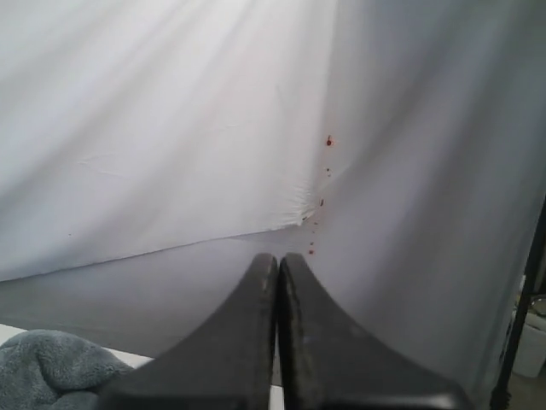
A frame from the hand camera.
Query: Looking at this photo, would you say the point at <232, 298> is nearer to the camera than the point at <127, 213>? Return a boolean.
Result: True
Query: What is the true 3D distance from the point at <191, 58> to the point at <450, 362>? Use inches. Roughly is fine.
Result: 36in
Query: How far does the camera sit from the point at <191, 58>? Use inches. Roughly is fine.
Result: 36in
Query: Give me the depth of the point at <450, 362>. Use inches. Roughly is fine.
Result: 39in
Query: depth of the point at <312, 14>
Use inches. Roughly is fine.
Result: 35in
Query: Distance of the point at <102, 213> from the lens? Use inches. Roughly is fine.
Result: 38in
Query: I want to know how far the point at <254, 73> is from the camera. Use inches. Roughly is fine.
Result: 36in
